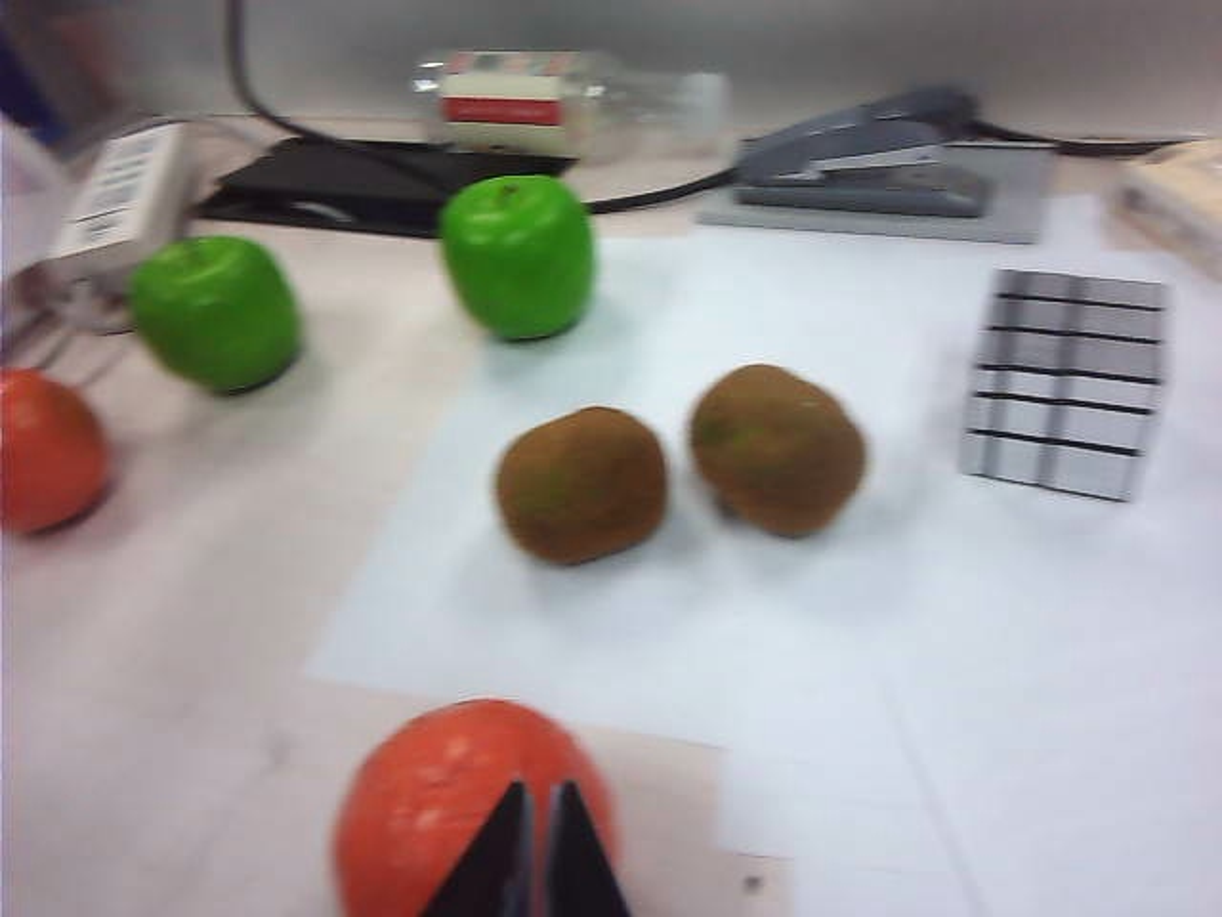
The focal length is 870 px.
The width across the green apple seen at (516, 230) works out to 7 centimetres.
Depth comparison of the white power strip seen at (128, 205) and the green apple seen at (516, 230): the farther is the white power strip.
